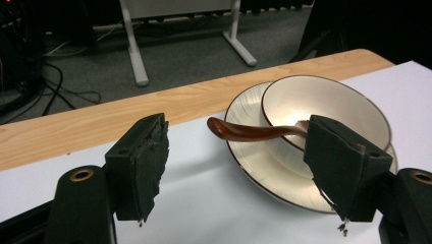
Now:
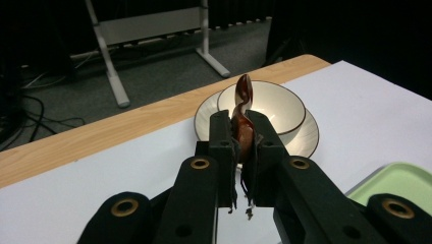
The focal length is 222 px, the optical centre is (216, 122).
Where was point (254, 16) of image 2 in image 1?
[289, 3]
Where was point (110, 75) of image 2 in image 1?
[131, 51]
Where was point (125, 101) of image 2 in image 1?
[144, 79]
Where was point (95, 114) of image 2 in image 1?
[112, 90]
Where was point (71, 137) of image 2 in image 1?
[71, 120]
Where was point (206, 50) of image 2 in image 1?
[234, 34]
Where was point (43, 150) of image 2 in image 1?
[34, 133]
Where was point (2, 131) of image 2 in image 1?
[20, 96]
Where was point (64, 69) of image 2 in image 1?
[86, 40]
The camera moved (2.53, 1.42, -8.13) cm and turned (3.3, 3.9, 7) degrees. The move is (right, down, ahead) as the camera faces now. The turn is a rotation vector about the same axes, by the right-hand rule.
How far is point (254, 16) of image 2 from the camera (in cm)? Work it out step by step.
In image 1: (289, 3)
Lens distortion: small
Without the rotation = (289, 3) rotated by (-3.3, -3.9, -7) degrees = (257, 14)
Shift in x = 257 − 254 = 3 px, too small to triangulate
Estimated depth ≈ 249.3 cm
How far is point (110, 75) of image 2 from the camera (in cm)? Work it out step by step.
In image 1: (131, 51)
Lens distortion: small
Without the rotation = (131, 51) rotated by (-3.3, -3.9, -7) degrees = (107, 75)
Shift in x = 107 − 110 = -3 px, too small to triangulate
Estimated depth ≈ 155.3 cm
